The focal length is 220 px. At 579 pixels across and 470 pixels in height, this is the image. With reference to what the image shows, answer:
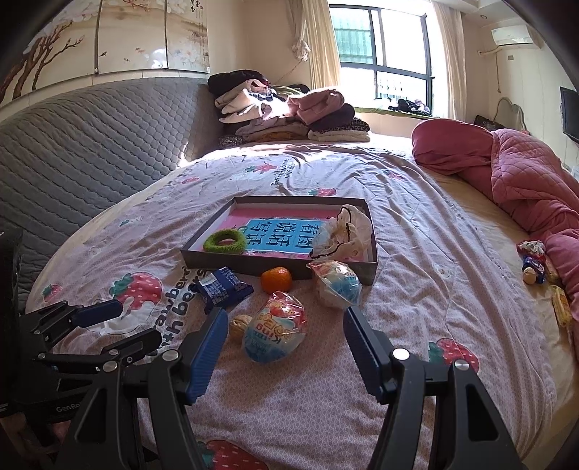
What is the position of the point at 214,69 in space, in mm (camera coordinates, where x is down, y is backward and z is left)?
(-1734, -1477, 685)

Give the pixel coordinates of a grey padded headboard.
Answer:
[91,144]

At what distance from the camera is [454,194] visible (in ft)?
1.734

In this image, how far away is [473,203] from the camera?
48.6 centimetres

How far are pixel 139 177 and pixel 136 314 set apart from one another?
2.613ft

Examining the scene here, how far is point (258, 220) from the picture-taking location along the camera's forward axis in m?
0.463

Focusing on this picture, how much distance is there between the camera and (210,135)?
124.8cm

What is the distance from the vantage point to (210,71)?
1431 millimetres

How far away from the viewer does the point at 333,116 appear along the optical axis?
1116 mm

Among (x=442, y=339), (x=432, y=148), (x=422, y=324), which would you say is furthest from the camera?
(x=432, y=148)

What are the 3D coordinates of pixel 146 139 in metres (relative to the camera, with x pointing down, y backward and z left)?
(-0.534, -0.788, 0.660)

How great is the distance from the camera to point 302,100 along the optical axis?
111.5cm

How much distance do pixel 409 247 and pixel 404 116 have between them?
9.296ft

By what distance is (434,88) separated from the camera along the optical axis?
211.3 cm

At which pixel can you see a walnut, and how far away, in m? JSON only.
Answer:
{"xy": [239, 326], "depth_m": 0.222}

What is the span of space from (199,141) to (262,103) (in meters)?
0.480

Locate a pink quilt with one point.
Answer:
(506, 173)

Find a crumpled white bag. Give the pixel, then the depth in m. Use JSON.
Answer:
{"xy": [343, 233], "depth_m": 0.312}

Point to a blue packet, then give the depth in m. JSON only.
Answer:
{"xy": [221, 289], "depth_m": 0.261}

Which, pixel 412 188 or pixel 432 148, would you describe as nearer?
pixel 412 188

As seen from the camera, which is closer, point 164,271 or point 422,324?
point 422,324

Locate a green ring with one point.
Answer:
(224, 241)

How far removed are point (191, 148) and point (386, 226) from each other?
3.828 feet
